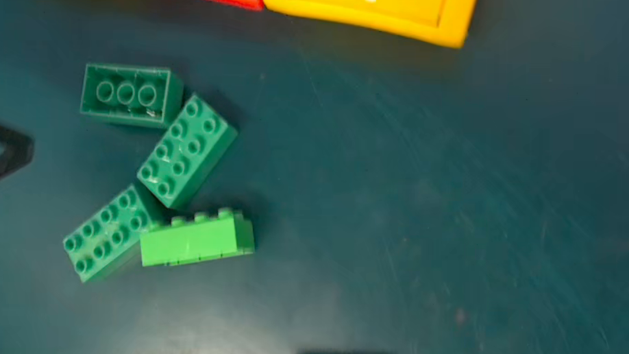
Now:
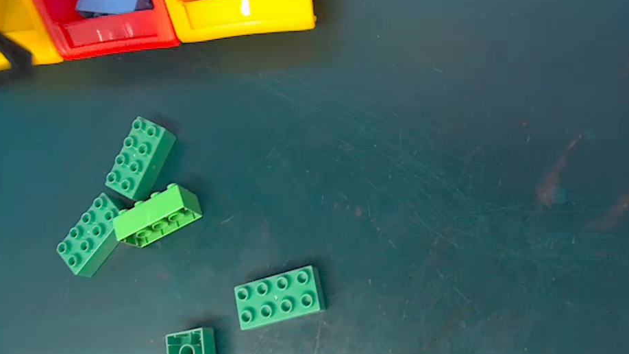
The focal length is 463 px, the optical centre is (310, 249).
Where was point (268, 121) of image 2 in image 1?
[368, 150]
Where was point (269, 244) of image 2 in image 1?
[334, 317]
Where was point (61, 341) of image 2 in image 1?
[55, 346]
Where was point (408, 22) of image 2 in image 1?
[598, 69]
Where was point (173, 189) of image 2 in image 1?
[226, 217]
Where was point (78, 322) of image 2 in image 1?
[78, 330]
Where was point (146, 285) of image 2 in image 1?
[169, 315]
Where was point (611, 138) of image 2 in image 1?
out of view
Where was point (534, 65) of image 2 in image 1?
out of view
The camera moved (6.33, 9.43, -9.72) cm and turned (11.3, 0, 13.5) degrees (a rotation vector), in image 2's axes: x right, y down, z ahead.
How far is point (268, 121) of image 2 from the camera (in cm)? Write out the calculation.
Same point in image 1: (368, 150)
Lens distortion: small, but non-square pixels can throw off triangulation
Estimated depth: about 39.2 cm
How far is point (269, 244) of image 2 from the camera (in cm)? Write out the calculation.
Same point in image 1: (334, 317)
Lens distortion: small
With the camera's turn undone = (334, 317) rotated by (-11.3, 0, -13.5) degrees = (362, 405)
Shift in y = 405 - 244 = 161 px
Pixels from centre = 405 - 249 = 156 px
Depth = (focal length * move down - pixels from centre * move ahead) / shift = (463 * 9.43 - 156 * (-9.72)) / 161 = (4366.09 - (-1516.32)) / 161 = 5882.41 / 161 = 36.5 cm
